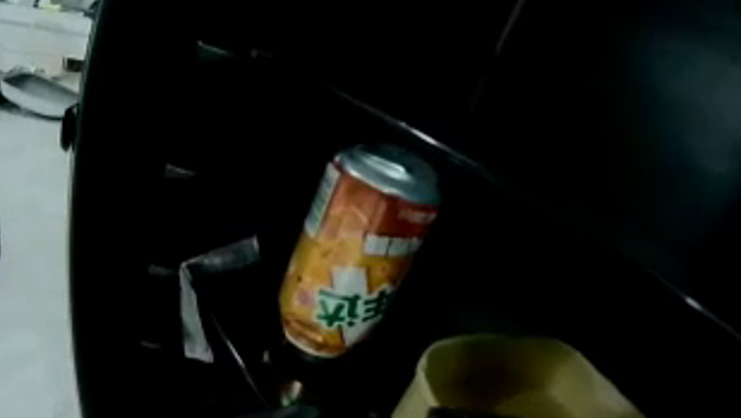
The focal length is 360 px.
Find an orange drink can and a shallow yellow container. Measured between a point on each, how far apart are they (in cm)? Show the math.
Orange drink can: at (360, 251), depth ≈ 17.1 cm
Shallow yellow container: at (523, 390), depth ≈ 22.6 cm
Difference across the image ≈ 15.2 cm
Depth difference = 22.6 - 17.1 = 5.5 cm
Straight-line distance = sqrt(difference across the image^2 + depth difference^2) = sqrt(15.2^2 + 5.5^2) = 16.2 cm
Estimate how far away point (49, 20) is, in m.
1.662
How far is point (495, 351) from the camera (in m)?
0.209
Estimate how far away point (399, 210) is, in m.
0.165
